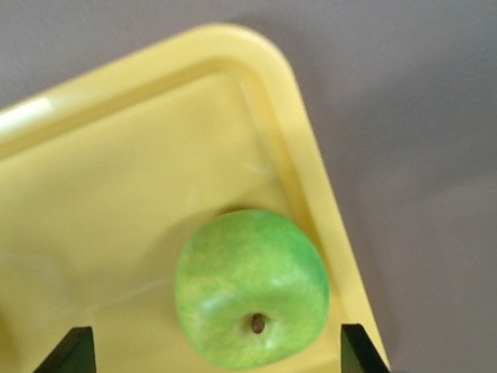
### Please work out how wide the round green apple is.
7 cm

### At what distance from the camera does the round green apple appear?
19 cm

